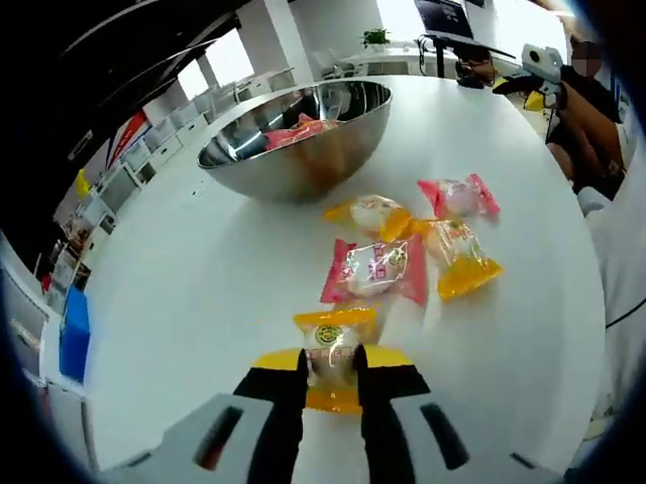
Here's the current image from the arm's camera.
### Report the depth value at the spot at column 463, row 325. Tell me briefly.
11.2 cm.

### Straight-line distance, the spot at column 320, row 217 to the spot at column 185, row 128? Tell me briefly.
roughly 237.8 cm

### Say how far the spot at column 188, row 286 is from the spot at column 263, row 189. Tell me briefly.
That's roughly 14.9 cm.

